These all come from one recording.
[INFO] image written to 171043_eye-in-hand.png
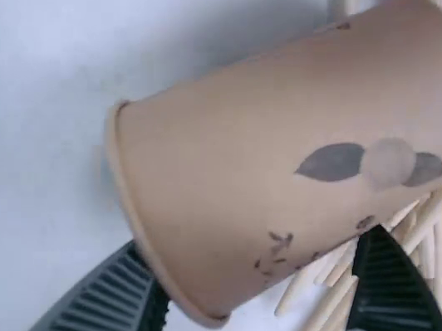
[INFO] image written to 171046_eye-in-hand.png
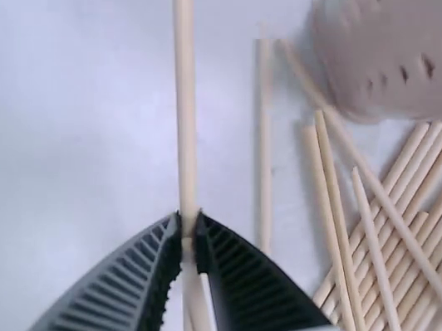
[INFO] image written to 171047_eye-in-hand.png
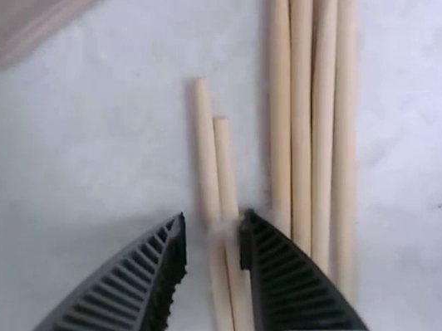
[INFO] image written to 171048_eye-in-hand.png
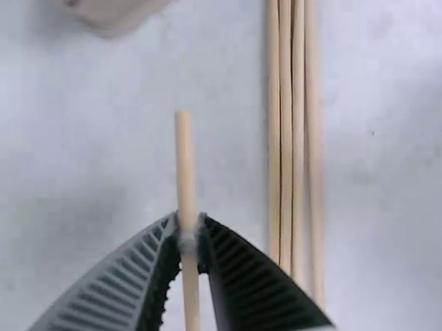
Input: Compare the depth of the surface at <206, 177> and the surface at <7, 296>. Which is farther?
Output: the surface at <7, 296>
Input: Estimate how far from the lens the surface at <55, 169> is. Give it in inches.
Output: ~8.1 in
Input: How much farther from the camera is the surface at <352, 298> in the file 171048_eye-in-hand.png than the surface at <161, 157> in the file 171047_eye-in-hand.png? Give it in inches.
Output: 2.9 in
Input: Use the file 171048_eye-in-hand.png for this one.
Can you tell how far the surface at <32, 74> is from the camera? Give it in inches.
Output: ~7.5 in
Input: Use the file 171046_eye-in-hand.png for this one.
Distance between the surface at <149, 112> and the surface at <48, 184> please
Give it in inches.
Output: ~2.9 in
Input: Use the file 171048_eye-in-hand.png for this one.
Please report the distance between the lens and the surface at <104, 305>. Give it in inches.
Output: ~3.5 in
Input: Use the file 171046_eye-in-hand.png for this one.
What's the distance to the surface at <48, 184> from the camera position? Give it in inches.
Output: ~8.4 in
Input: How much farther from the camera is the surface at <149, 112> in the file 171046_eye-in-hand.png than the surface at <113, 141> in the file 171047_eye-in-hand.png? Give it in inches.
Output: 2.9 in
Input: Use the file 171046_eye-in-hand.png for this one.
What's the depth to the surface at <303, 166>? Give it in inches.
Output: ~8.0 in
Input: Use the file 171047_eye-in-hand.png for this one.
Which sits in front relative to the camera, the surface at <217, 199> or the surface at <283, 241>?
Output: the surface at <283, 241>
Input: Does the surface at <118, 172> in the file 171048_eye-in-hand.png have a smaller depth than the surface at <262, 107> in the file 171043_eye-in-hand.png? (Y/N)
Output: N
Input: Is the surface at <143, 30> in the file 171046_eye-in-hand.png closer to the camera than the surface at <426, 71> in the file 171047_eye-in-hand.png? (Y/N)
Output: N
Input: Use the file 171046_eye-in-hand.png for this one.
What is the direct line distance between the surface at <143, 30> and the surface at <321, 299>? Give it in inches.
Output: ~7.0 in
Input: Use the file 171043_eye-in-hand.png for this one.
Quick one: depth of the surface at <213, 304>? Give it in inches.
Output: ~4.0 in
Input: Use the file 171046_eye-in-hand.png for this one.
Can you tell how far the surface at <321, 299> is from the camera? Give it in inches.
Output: ~8.4 in
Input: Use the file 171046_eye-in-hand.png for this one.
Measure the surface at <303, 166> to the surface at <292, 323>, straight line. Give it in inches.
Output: ~5.0 in
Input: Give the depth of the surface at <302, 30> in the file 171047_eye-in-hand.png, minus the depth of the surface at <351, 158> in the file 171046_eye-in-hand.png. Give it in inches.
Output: -3.3 in
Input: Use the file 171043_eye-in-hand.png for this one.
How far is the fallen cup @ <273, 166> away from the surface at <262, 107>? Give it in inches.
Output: ~0.6 in
